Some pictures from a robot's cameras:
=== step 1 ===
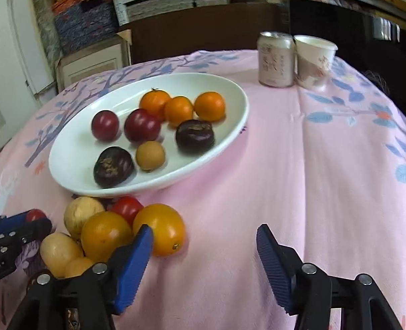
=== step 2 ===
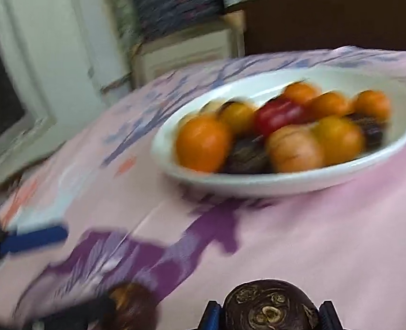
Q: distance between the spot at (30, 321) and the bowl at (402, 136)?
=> 25 centimetres
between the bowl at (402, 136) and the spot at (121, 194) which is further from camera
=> the spot at (121, 194)
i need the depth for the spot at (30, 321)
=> 11 centimetres
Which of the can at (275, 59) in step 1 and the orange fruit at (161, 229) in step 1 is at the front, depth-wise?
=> the orange fruit
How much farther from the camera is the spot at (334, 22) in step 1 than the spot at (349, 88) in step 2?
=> 34 centimetres
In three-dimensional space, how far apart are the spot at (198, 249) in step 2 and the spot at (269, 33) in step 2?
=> 116 centimetres
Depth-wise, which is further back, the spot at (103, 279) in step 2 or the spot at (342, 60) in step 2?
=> the spot at (342, 60) in step 2
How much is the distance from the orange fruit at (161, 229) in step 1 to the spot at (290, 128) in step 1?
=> 19 centimetres
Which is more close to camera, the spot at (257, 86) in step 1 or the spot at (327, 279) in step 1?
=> the spot at (327, 279) in step 1
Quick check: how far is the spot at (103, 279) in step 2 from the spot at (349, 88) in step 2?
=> 33 centimetres
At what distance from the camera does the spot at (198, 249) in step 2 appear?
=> 20 centimetres
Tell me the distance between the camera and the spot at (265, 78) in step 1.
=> 32 centimetres
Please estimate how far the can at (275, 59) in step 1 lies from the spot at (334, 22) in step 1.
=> 82 centimetres
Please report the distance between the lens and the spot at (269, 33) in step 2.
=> 113 centimetres
